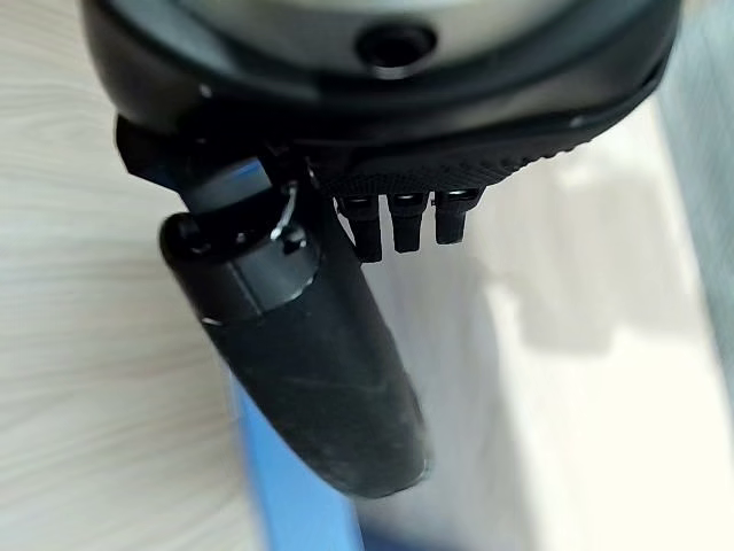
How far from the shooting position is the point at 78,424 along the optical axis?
0.705 ft

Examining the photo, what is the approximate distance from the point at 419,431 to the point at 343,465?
0.024m

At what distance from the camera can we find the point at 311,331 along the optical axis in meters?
0.068

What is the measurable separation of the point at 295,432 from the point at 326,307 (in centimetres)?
3.4

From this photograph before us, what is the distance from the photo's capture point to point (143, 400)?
239 millimetres

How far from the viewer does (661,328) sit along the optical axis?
0.158 meters

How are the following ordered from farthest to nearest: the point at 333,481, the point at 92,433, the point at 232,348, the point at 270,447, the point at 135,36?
the point at 92,433 → the point at 270,447 → the point at 333,481 → the point at 232,348 → the point at 135,36

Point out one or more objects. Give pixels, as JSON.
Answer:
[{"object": "blue folder", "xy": [288, 495]}]

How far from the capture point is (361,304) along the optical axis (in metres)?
0.074

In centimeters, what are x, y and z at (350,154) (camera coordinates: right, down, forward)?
(-0.2, -2.1, 5.5)

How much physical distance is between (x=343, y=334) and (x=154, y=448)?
0.239m

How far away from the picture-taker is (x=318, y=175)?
62 mm

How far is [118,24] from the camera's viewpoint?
3.8 centimetres

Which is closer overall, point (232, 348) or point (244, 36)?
point (244, 36)

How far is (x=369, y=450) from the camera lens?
8.7 centimetres

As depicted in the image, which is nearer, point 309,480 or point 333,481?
point 333,481

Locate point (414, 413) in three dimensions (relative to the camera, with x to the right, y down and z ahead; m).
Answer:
(0.014, 0.035, 0.095)

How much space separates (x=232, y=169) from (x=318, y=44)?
0.023 meters
